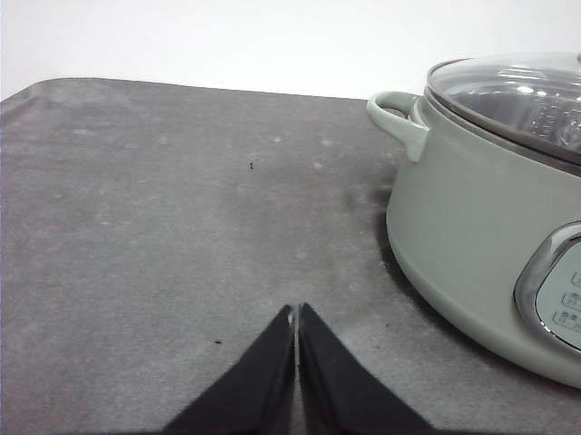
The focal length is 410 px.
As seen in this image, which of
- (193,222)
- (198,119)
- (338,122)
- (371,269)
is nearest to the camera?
(371,269)

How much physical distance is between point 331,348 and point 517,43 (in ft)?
2.545

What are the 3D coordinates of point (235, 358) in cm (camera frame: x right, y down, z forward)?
(-4.0, 8.6, 25.0)

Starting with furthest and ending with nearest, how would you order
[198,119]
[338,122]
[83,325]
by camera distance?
[338,122] > [198,119] > [83,325]

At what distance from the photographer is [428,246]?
0.866ft

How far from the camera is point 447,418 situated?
0.751 ft

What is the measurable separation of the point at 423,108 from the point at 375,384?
0.228 metres

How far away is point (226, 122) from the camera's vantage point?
580mm

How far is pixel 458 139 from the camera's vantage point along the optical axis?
232 millimetres

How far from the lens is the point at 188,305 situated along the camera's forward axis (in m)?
0.283

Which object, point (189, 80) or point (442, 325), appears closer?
point (442, 325)

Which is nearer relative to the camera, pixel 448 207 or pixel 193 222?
pixel 448 207

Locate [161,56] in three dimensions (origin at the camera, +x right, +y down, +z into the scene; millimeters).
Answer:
(-233, -265, 683)

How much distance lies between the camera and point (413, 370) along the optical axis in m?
0.253

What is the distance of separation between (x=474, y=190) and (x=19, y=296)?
29.5cm

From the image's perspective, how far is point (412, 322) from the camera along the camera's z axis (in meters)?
0.287

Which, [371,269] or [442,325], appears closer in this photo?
[442,325]

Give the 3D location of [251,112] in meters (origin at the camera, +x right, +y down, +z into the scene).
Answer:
(-0.078, -0.159, 0.627)

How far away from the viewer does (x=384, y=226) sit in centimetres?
38.8

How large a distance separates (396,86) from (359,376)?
0.717m

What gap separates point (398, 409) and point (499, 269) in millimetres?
172

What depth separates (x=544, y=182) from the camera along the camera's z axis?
196 millimetres

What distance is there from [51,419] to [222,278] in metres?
0.133
